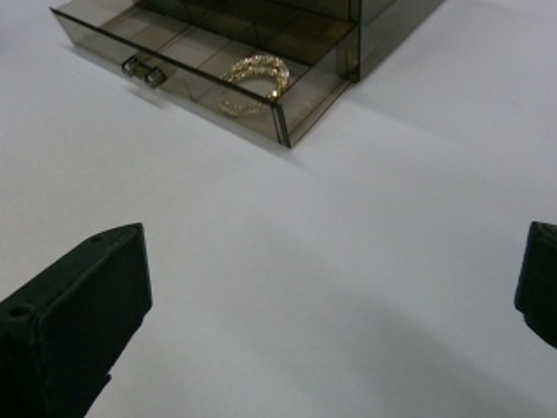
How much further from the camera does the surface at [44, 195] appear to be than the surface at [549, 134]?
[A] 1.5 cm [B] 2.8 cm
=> [B] 2.8 cm
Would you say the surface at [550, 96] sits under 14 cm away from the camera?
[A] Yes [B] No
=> [B] No
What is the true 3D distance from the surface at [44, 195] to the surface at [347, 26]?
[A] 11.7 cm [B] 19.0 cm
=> [B] 19.0 cm
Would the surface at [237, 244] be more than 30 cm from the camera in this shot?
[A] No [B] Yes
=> [A] No
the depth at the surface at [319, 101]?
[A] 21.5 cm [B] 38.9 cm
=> [A] 21.5 cm
